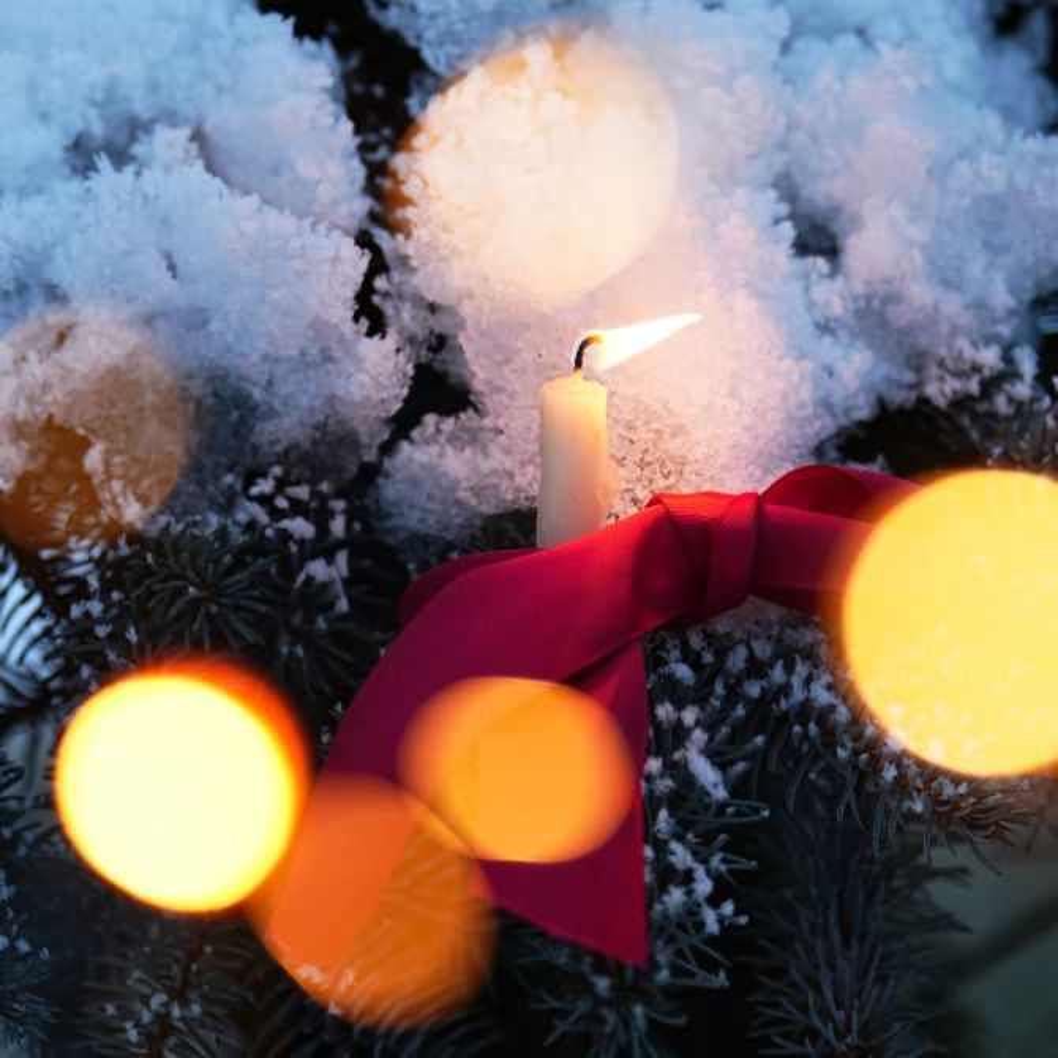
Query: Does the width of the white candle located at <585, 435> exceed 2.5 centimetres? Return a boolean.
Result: false
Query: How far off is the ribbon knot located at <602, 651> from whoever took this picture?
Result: roughly 33.5 centimetres
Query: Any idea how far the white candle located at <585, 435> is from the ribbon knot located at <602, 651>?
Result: roughly 4.2 centimetres
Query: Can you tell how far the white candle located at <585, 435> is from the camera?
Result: roughly 34.9 centimetres
